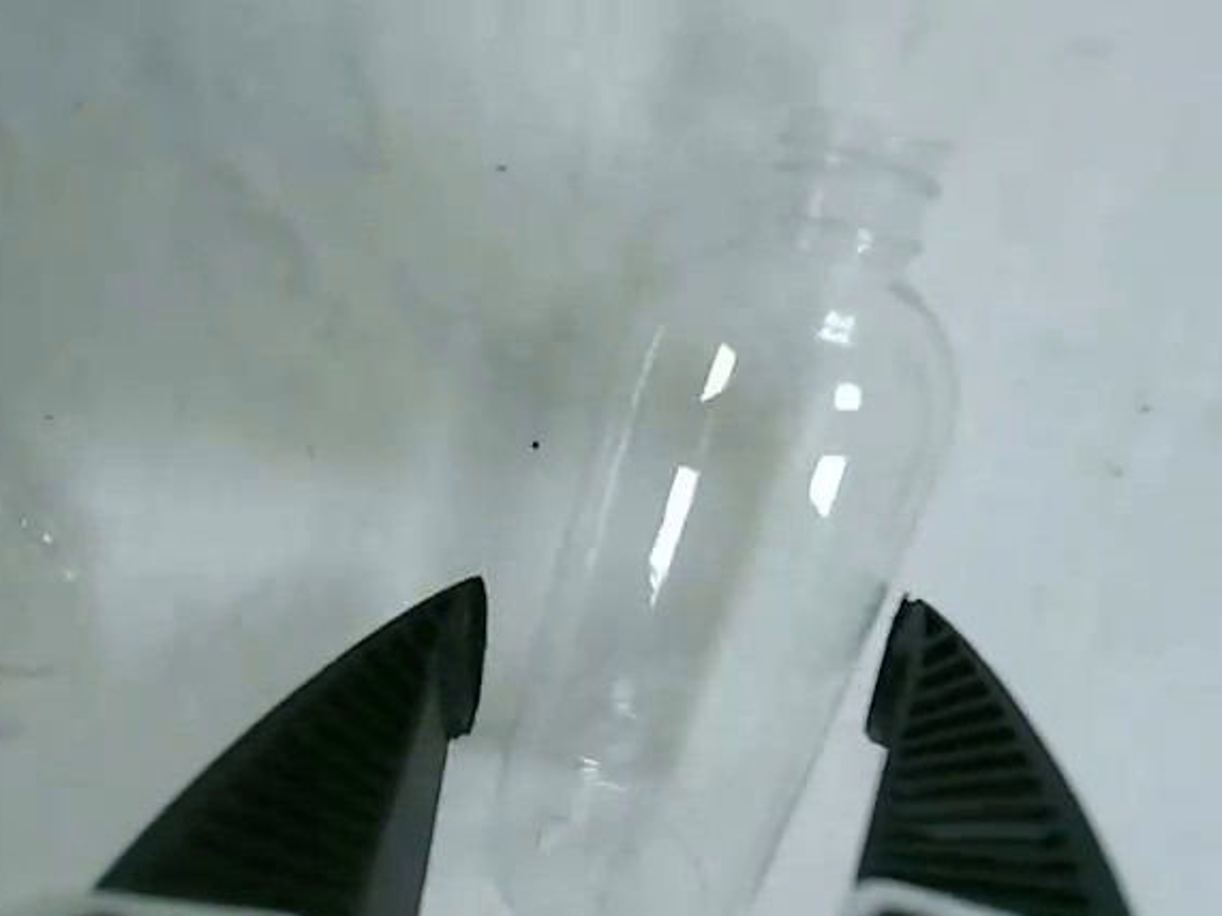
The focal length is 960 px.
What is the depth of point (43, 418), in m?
0.14
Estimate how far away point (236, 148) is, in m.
0.13
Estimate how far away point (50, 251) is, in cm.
13.2
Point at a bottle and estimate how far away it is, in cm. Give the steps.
Pixel: (775, 437)
Edges: (583, 495), (886, 594)
Apparent size = √((886 − 583)² + (594 − 495)²) = 319 px
Physical size ≈ 5.3 cm
Depth = focal length × physical size ÷ apparent size = 960 × 5.3 ÷ 319 = 15.9 cm
